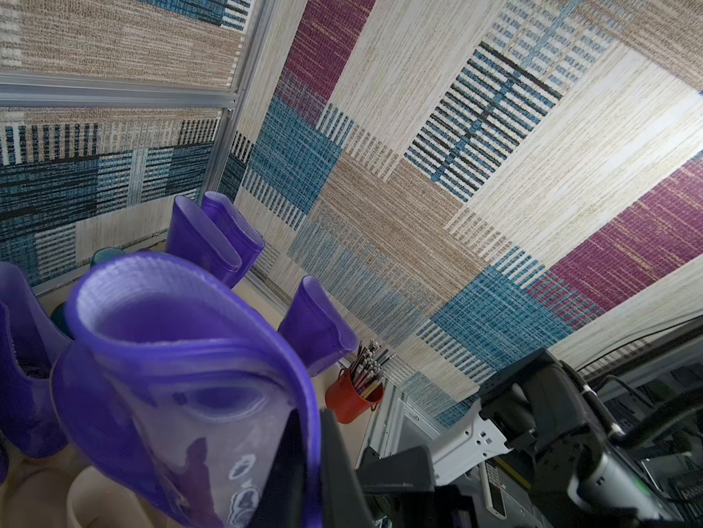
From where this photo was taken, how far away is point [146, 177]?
62.6 centimetres

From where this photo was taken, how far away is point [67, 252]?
55.2 centimetres

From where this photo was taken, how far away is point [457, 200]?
65.4 centimetres

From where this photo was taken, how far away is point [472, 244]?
68.1 centimetres

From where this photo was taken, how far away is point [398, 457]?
20.2 centimetres

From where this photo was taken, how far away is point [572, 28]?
50.5 centimetres

